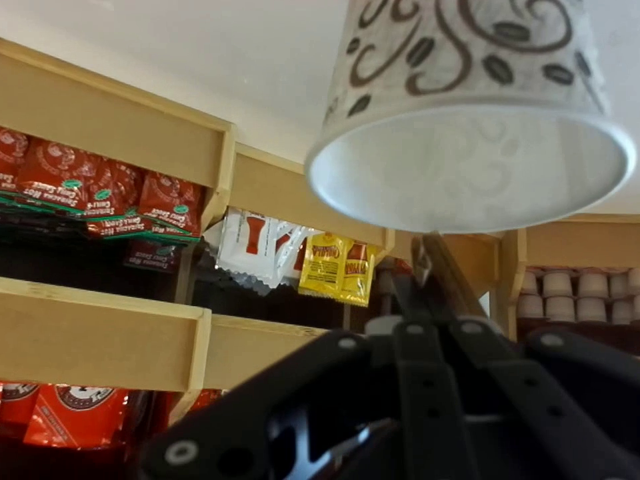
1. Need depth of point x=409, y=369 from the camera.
4.0 in
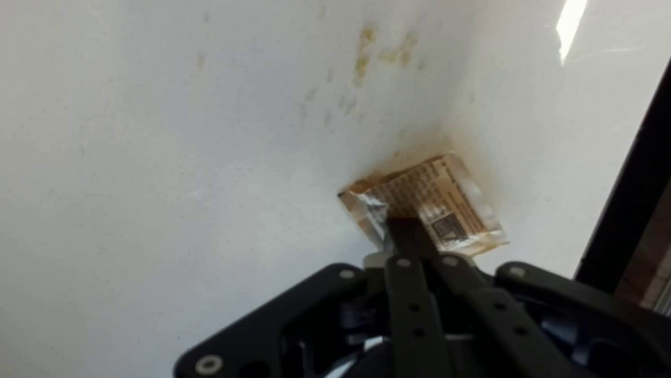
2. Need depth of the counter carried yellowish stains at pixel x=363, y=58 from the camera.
6.0 in
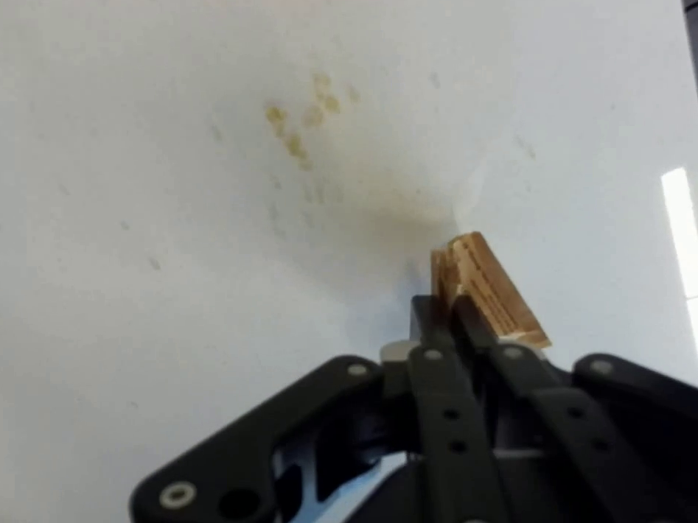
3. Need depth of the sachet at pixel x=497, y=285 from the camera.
6.2 in
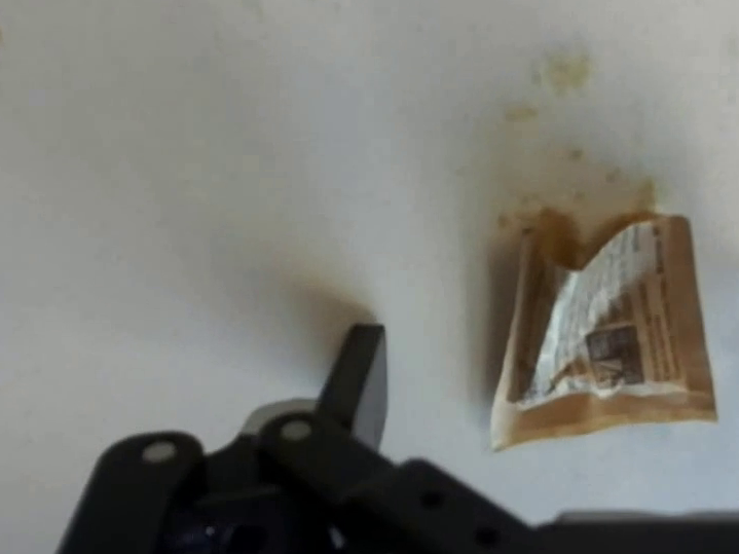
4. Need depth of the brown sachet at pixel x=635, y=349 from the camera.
5.8 in
